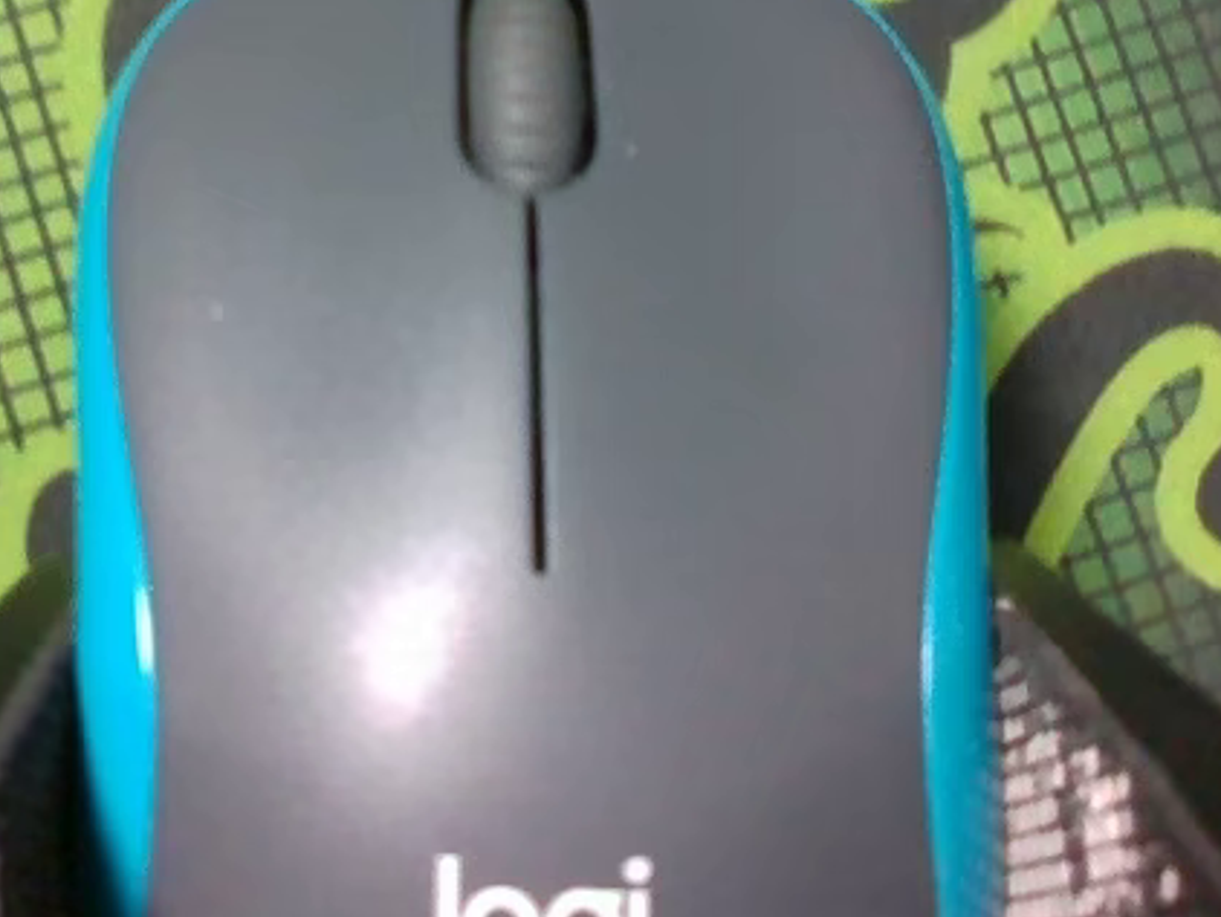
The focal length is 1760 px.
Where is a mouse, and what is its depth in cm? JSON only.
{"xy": [533, 438], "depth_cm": 10.0}
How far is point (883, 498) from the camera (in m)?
0.10
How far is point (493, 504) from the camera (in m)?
0.10
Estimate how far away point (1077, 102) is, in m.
0.16
